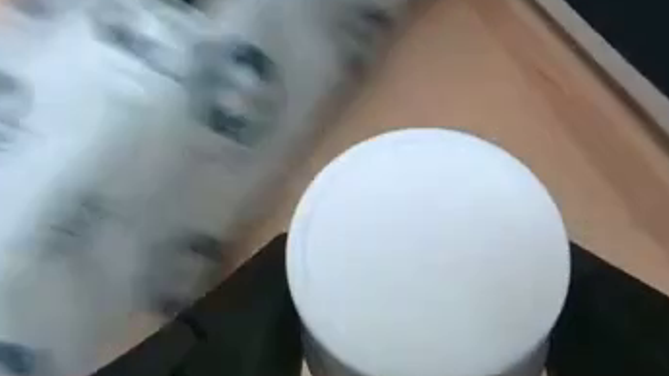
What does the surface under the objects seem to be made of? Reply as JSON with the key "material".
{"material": "wood"}

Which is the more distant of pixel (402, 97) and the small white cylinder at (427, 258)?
Pixel (402, 97)

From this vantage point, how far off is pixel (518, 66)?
19.5 cm

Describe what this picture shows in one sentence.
A round, white-topped object sits between two black gripper fingers above a light brown surface, with a blurry whitish, dark-patterned item to the left.

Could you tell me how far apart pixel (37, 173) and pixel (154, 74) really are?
3.5 cm

